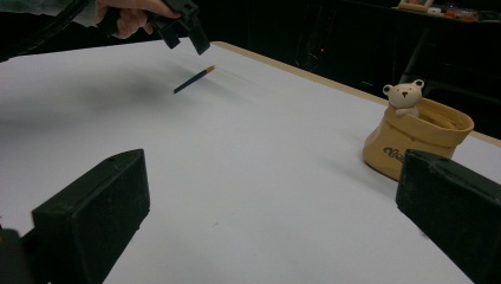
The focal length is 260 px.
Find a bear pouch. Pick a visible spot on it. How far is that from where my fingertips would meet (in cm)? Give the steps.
Where the fingertips would meet: at (270, 156), depth ≈ 11.2 cm
Bear pouch: at (431, 131), depth ≈ 24.3 cm
Forward = object depth - fingertip depth = 24.3 - 11.2 = 13.1 cm
Right of the fingertips ≈ 16.4 cm
Down from the fingertips ≈ -1.6 cm
Total distance = √(forward² + right² + down²) = √(13.1² + 16.4² + (-1.6)²) = 21.1 cm
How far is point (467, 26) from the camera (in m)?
0.851
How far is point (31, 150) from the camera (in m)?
0.271
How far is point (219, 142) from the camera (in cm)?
31.6
